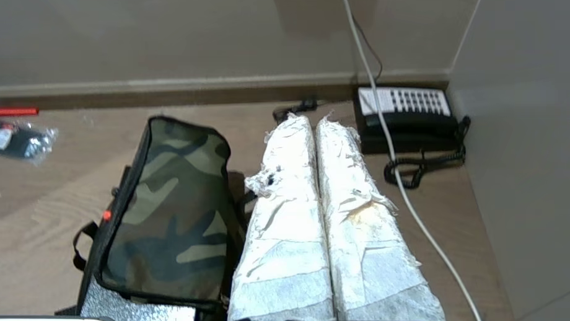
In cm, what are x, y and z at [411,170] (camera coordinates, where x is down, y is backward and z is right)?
(2.2, -83.7, 26.4)

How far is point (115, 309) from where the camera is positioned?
553mm

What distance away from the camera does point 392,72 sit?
907 millimetres

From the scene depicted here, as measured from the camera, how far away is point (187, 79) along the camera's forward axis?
912mm

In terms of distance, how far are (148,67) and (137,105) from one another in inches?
4.76

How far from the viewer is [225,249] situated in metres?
0.622

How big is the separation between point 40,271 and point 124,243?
0.307 meters

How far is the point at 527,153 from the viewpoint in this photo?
0.626m

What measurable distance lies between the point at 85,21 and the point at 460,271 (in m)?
0.855

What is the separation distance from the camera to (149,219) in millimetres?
603

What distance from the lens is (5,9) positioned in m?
0.752

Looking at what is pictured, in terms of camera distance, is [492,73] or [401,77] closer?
[492,73]

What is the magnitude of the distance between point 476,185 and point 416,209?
131 millimetres

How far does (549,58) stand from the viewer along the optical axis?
563mm

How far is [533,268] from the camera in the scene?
2.042 ft

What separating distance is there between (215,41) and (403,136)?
0.439m

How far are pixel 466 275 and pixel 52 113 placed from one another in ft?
3.211

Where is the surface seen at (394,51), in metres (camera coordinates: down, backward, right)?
(-0.233, -0.857, 0.236)

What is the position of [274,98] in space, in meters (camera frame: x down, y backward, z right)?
(-0.146, -0.953, -0.024)
